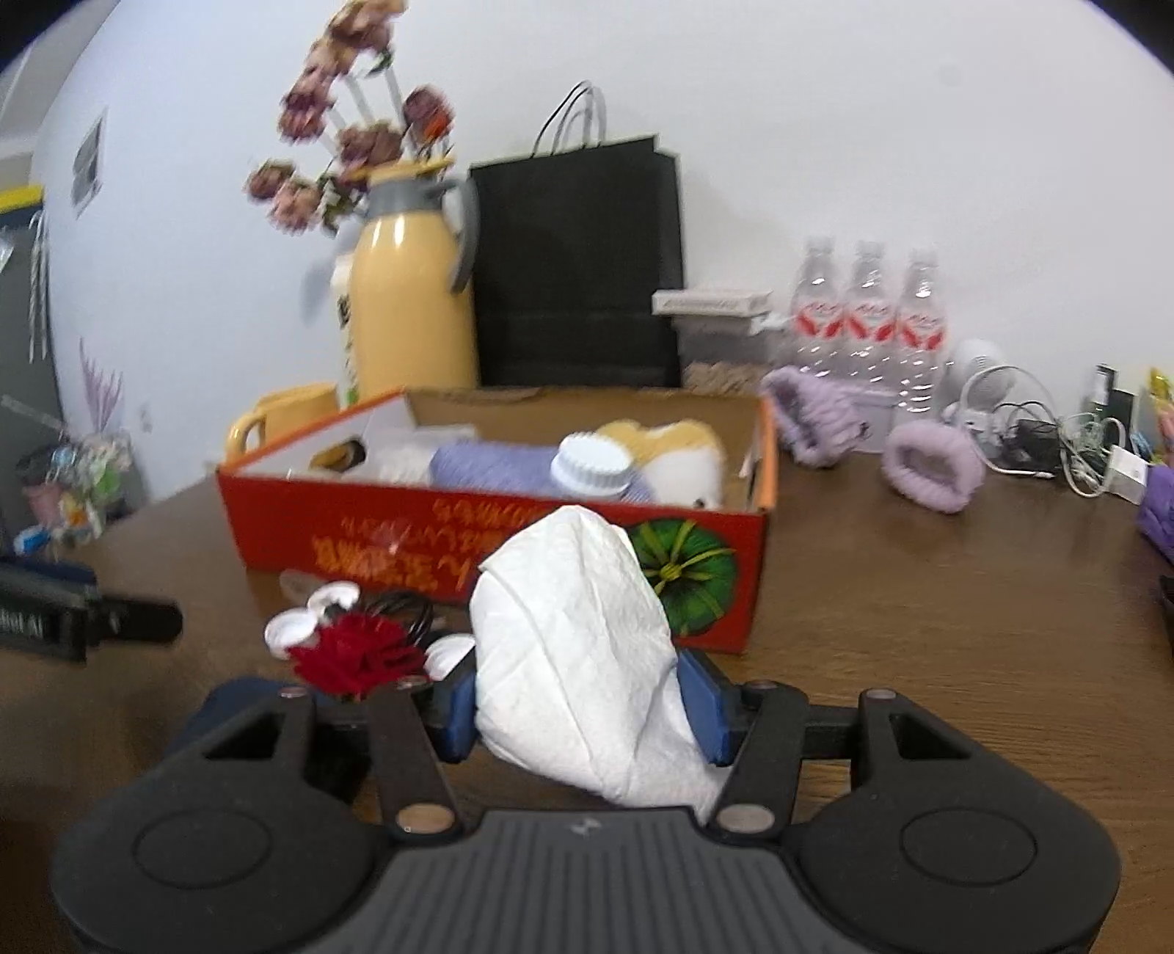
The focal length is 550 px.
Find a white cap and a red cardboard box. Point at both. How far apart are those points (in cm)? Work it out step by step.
White cap: pixel (593, 465), depth ≈ 26.8 cm
Red cardboard box: pixel (291, 514), depth ≈ 27.7 cm
Offset across the image ≈ 17.2 cm
Depth offset = 27.7 - 26.8 = 0.9 cm
Total distance = sqrt(offset across the image^2 + depth offset^2) = sqrt(17.2^2 + 0.9^2) = 17.2 cm
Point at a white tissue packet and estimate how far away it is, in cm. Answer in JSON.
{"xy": [580, 704], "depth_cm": 10.8}
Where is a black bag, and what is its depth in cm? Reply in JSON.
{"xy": [580, 233], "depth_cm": 54.5}
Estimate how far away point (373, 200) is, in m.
0.48
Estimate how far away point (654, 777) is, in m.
0.10
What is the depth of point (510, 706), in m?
0.11
